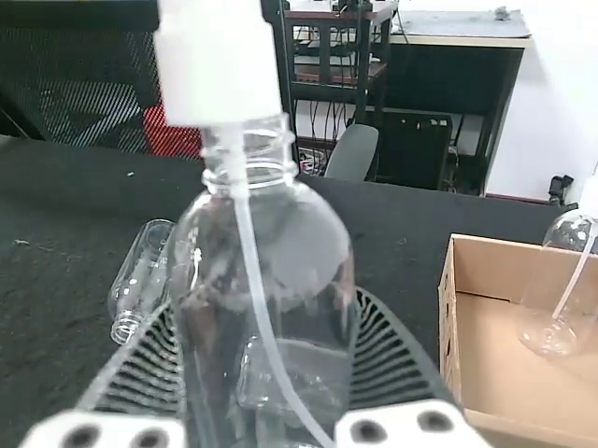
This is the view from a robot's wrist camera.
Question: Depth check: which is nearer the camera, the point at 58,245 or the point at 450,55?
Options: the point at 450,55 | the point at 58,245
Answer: the point at 58,245

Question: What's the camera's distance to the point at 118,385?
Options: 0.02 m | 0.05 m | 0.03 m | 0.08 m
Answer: 0.08 m

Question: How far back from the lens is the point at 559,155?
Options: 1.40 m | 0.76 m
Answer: 1.40 m

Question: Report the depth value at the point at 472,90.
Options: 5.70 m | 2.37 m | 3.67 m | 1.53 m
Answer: 1.53 m

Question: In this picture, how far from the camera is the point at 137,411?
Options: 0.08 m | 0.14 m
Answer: 0.08 m

